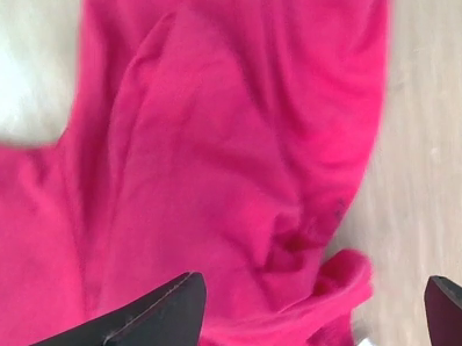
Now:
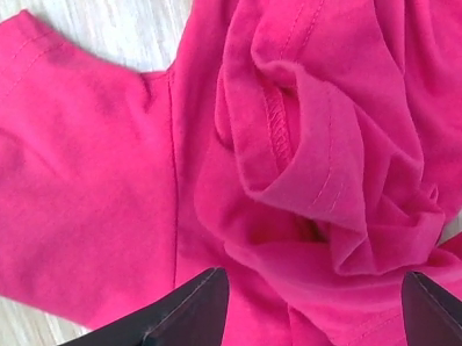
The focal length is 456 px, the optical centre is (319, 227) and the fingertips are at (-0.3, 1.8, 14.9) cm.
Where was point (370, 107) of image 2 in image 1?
[251, 168]
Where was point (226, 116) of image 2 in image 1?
[121, 184]
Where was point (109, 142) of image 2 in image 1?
[4, 218]
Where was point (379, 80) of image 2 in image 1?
[256, 142]
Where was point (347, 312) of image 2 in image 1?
[252, 335]
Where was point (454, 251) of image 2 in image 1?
[333, 276]
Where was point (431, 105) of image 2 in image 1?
[302, 150]
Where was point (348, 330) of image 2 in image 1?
out of view
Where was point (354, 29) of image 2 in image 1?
[231, 103]
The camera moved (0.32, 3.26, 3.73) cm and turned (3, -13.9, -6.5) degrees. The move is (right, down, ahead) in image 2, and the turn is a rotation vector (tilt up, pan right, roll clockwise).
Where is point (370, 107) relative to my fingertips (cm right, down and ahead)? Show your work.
In image 1: (251, 168)
Lens distortion: small
Corrected for the turn = (251, 168) rotated by (-3, 13.9, 6.5) degrees = (368, 191)
Parallax in y = 191 - 107 = 84 px
Pixels from centre = 191 - 227 = -36 px
Depth = (focal length × move down - pixels from centre × move ahead) / parallax = (456 × 3.26 - (-36) × 3.73) / 84 = (1486.56 - (-134.28)) / 84 = 1620.84 / 84 = 19.3 cm
Right of the camera = (x - centre x) × depth / focal length = (370 - 319) × 19.3 / 456 = 2.2 cm
Down from the camera = (y - centre y) × depth / focal length = (107 - 227) × 19.3 / 456 = -5.1 cm
Offset = (right, down, depth) - fingertips = (2.2, -5.1, 19.3) - (-0.3, 1.8, 14.9) = (2.5, -6.9, 4.4) cm
Between the fingers? no
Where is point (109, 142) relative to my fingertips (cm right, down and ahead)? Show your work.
In image 1: (4, 218)
Lens distortion: small
Corrected for the turn = (4, 218) rotated by (-3, 13.9, 6.5) degrees = (148, 216)
Parallax in y = 216 - 142 = 74 px
Pixels from centre = 216 - 227 = -11 px
Depth = (focal length × move down - pixels from centre × move ahead) / parallax = (456 × 3.26 - (-11) × 3.73) / 74 = (1486.56 - (-41.03)) / 74 = 1527.59 / 74 = 20.6 cm
Right of the camera = (x - centre x) × depth / focal length = (109 - 319) × 20.6 / 456 = -9.5 cm
Down from the camera = (y - centre y) × depth / focal length = (142 - 227) × 20.6 / 456 = -3.8 cm
Offset = (right, down, depth) - fingertips = (-9.5, -3.8, 20.6) - (-0.3, 1.8, 14.9) = (-9.2, -5.6, 5.7) cm
Between the fingers? no
